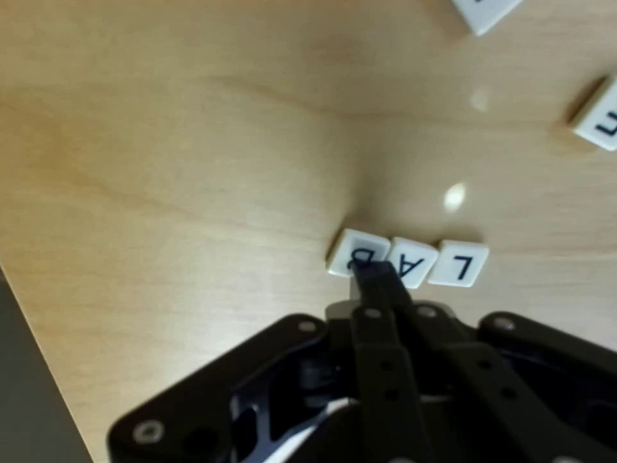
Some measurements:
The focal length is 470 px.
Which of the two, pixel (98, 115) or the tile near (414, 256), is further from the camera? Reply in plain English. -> Measured from the camera, the farther of pixel (98, 115) and the tile near (414, 256) is the tile near (414, 256).
